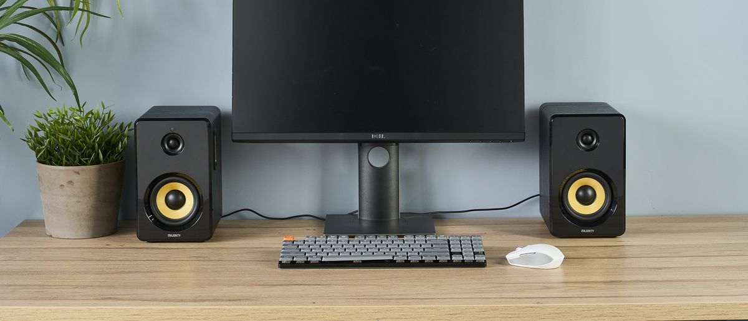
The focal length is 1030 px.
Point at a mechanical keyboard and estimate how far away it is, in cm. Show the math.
Location: (381, 251)
Edges: (281, 253), (485, 251)
Apparent size = sqrt((485 - 281)^2 + (253 - 251)^2) = 204 px
Physical size: about 36.1 cm
Depth = focal length * physical size / apparent size = 1030 * 36.1 / 204 = 182.3 cm
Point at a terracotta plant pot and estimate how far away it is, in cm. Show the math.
Location: (81, 200)
Edges: (42, 205), (119, 193)
Apparent size = sqrt((119 - 42)^2 + (205 - 193)^2) = 78 px
Physical size: about 15.0 cm
Depth = focal length * physical size / apparent size = 1030 * 15.0 / 78 = 198.1 cm
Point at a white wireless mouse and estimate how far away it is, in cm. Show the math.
Location: (536, 256)
Edges: (506, 256), (562, 256)
Apparent size = 562 - 506 = 56 px
Physical size: about 9.9 cm
Depth = focal length * physical size / apparent size = 1030 * 9.9 / 56 = 182.1 cm
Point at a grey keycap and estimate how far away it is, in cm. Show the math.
Location: (356, 258)
Edges: (322, 258), (391, 256)
Apparent size = sqrt((391 - 322)^2 + (258 - 256)^2) = 69 px
Physical size: about 12.1 cm
Depth = focal length * physical size / apparent size = 1030 * 12.1 / 69 = 180.6 cm
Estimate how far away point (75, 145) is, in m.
1.94
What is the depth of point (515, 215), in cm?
216.7
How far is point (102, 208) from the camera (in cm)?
198.2
